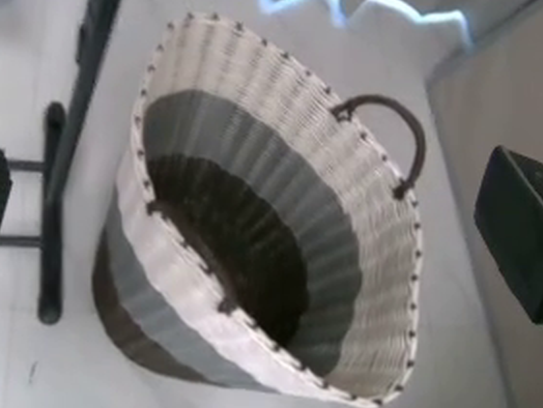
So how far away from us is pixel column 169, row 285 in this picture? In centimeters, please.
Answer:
~74.9 centimeters
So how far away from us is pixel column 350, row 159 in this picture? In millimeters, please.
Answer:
~902 millimeters
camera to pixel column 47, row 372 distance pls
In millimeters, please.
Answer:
~1007 millimeters
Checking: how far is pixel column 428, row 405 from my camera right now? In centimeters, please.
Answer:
~127.0 centimeters
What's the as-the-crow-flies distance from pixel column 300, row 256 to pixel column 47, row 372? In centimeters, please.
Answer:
~46.2 centimeters
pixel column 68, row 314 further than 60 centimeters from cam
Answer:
yes
